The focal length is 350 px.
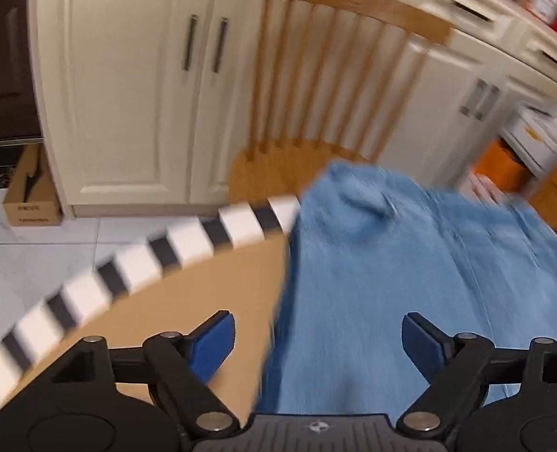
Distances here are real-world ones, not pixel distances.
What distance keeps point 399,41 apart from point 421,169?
0.55m

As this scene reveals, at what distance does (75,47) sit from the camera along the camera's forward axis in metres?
0.64

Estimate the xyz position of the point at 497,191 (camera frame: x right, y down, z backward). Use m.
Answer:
(0.671, -0.112, -0.930)

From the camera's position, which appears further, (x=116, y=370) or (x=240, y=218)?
(x=240, y=218)

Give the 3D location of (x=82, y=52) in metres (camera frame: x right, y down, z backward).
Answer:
(-0.469, -0.400, -0.656)

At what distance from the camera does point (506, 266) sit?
0.30 meters

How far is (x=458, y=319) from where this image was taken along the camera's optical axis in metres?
0.27

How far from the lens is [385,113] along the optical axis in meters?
0.86

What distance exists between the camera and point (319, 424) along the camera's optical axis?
5.8cm

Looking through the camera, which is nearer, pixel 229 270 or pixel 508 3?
pixel 229 270

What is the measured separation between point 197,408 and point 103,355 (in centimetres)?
3.6

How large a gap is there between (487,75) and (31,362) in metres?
1.17

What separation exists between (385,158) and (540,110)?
0.60 m

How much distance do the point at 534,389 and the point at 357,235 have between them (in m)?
0.24

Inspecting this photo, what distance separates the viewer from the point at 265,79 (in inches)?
30.02

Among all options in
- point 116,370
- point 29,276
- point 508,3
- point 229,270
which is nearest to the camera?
point 116,370

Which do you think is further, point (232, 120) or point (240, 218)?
point (232, 120)

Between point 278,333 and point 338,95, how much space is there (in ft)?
2.40

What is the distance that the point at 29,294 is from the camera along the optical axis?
90.5 centimetres

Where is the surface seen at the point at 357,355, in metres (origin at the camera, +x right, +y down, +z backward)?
(0.055, 0.093, -0.236)

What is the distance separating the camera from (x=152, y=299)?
0.23 metres

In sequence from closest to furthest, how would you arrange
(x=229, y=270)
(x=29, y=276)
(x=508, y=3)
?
1. (x=229, y=270)
2. (x=508, y=3)
3. (x=29, y=276)

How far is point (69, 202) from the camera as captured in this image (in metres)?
1.01
